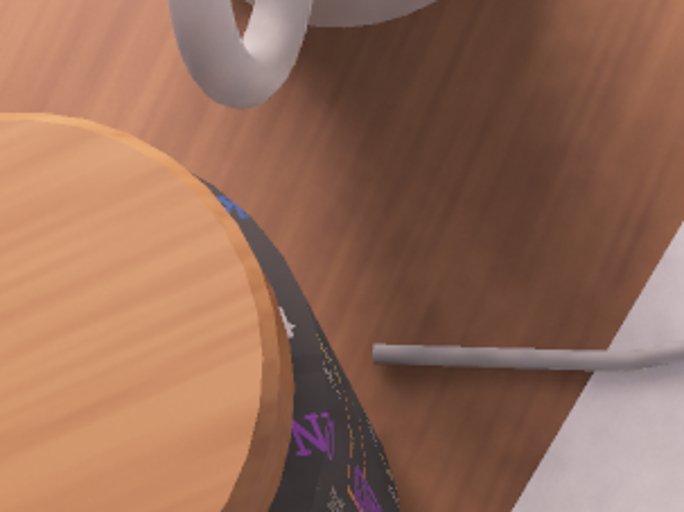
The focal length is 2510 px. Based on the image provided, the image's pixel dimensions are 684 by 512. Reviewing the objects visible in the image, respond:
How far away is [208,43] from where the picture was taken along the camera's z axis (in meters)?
0.395

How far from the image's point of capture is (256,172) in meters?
0.460

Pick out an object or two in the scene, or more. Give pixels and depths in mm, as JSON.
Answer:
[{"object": "jar", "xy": [57, 461], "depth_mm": 336}]

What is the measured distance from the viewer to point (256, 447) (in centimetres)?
33.3

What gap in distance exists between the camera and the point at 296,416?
35.0 centimetres

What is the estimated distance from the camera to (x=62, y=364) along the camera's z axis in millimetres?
341

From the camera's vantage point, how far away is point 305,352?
355 millimetres
